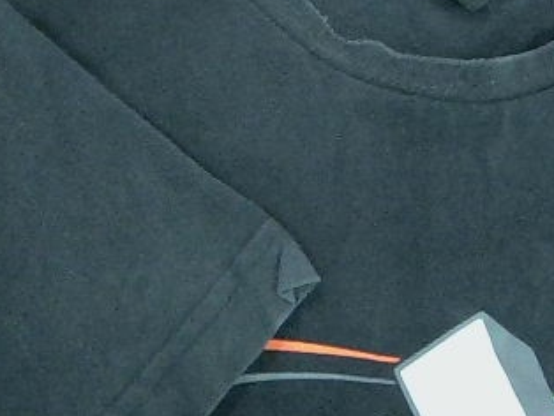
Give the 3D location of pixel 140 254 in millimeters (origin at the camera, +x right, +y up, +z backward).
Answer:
(-39, -13, -240)

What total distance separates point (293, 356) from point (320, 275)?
0.085 feet

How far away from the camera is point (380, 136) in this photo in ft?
0.87

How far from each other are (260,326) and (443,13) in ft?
0.41

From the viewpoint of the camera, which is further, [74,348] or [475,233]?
[475,233]

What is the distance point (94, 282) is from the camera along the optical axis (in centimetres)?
23.6

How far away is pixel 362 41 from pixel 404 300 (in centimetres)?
8.6

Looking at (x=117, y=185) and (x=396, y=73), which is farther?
(x=396, y=73)

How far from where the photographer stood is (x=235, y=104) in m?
0.26

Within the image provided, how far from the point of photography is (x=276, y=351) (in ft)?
0.81

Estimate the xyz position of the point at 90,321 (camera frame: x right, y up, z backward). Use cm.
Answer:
(-5.1, -3.2, -23.4)

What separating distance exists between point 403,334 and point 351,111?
73 mm

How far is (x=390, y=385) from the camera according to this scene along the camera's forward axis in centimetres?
25.5

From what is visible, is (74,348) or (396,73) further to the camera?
(396,73)

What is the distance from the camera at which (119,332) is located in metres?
0.23

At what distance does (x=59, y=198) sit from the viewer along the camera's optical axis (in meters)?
0.24

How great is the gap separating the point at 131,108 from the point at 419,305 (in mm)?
109

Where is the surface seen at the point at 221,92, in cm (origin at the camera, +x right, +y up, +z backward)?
(-1.7, 3.6, -25.7)

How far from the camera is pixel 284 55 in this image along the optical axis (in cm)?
26.3

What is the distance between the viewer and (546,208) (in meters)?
0.28

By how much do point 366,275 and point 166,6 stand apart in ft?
0.34
